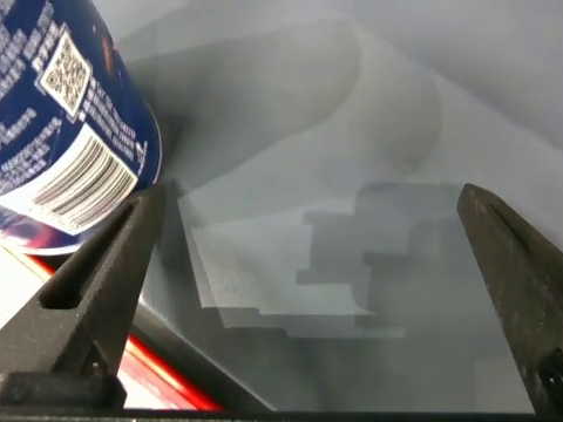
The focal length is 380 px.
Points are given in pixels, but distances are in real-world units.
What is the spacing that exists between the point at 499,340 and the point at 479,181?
0.183ft

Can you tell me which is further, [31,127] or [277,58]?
[277,58]

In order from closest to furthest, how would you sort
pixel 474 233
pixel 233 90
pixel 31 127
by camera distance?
pixel 31 127, pixel 474 233, pixel 233 90

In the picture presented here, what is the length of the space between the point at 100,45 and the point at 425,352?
12.5 cm

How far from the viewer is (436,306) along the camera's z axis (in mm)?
126

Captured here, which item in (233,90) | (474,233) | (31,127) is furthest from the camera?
(233,90)

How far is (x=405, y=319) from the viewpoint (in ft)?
0.41

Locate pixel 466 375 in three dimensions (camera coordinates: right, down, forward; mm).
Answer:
(57, 51, 120)

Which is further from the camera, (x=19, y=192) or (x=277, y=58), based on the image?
(x=277, y=58)

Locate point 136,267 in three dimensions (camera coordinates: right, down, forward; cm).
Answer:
(-3.9, 1.5, 10.5)

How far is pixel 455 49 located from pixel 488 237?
0.10m

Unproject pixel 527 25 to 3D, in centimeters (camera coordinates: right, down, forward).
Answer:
(10.7, -8.1, 16.8)

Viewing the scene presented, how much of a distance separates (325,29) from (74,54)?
10.9 cm

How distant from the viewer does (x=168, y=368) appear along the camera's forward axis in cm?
11.8

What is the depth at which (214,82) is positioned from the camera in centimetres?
14.9

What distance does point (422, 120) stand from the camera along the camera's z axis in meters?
0.15

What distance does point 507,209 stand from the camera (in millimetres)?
104

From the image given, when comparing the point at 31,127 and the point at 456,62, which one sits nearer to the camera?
the point at 31,127

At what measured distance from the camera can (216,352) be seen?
0.12 meters

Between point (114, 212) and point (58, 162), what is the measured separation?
27 mm

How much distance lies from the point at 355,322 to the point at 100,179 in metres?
0.09

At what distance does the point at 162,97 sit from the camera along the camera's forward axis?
0.15 meters

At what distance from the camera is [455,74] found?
0.513 ft
